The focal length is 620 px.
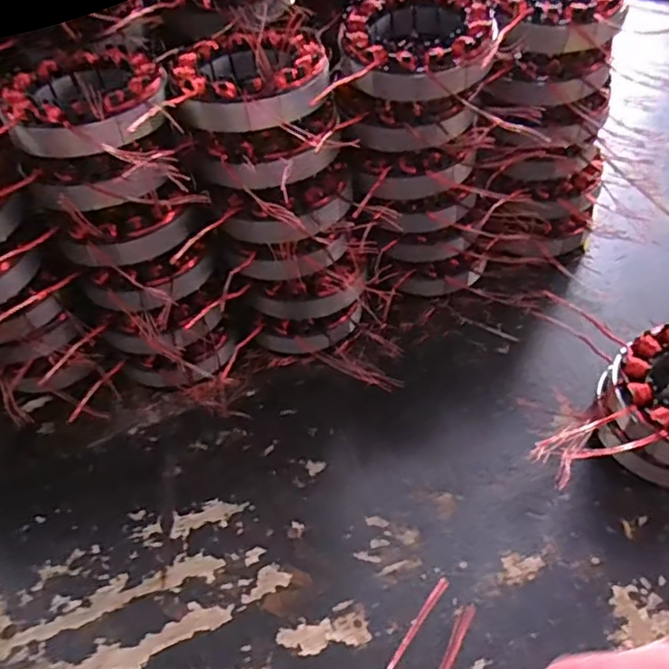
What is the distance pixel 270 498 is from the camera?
14.39 inches

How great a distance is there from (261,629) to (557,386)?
239mm

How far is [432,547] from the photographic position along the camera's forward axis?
13.46 inches

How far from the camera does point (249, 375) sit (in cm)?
42.4

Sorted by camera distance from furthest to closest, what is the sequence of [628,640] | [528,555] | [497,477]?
[497,477]
[528,555]
[628,640]

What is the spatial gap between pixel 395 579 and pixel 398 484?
0.190 ft

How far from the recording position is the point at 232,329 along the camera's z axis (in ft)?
1.416

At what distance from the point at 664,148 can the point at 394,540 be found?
0.448 metres

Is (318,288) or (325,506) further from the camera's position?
(318,288)

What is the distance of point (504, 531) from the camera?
0.346 metres

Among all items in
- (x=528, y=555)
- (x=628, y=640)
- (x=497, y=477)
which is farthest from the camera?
(x=497, y=477)

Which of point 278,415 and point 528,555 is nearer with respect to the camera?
point 528,555

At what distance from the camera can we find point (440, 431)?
39.5cm

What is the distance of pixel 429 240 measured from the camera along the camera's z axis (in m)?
0.429

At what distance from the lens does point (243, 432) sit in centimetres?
39.8

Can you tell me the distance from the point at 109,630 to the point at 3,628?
56 millimetres

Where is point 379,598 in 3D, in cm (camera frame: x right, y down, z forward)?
(2.4, 13.9, 32.4)

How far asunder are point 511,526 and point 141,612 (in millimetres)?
207

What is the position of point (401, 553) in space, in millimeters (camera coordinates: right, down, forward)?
(37, 121, 340)

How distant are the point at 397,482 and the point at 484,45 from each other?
0.254 meters

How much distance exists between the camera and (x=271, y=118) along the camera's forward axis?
318mm

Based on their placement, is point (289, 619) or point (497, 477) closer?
point (289, 619)

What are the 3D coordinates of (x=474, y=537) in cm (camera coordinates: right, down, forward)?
(7.8, 11.4, 34.4)
